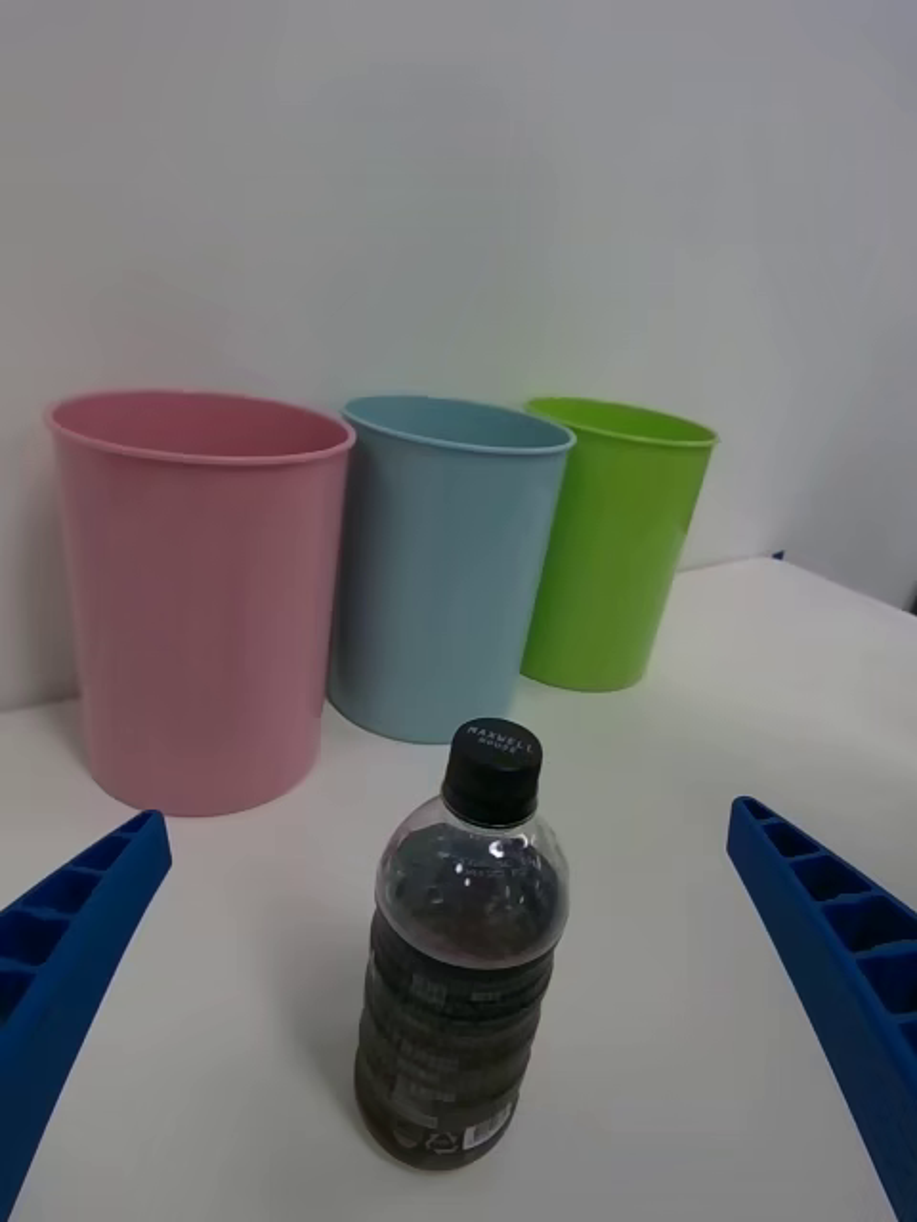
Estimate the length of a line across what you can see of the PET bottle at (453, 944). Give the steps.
Real size ≈ 6.6 cm
Edge pixels: (369, 934), (553, 956)
Apparent size = √((553 - 369)² + (956 - 934)²) = 185 px
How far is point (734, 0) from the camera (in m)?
0.613
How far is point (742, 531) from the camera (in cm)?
98.4
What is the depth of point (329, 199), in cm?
49.8
